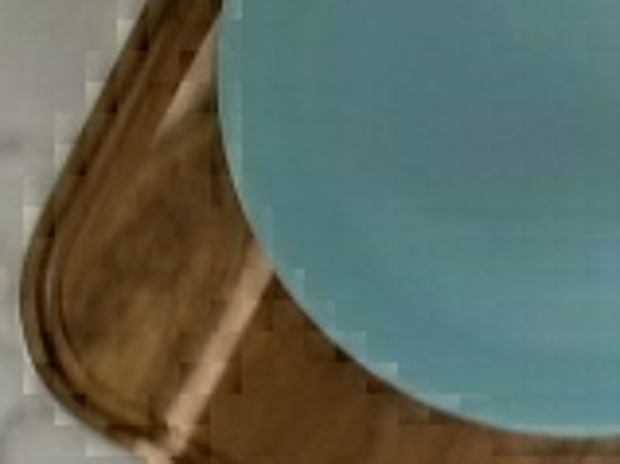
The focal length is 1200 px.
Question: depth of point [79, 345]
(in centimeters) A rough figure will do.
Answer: It's 48 cm away.

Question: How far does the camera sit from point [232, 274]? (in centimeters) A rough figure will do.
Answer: Close to 46 cm.

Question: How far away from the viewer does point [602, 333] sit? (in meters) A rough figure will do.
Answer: Looks like 0.40 m.

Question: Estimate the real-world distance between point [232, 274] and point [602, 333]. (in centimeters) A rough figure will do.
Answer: approx 14 cm

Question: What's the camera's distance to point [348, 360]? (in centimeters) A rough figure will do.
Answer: 44 cm from the camera.

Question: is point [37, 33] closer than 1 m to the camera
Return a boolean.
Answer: true

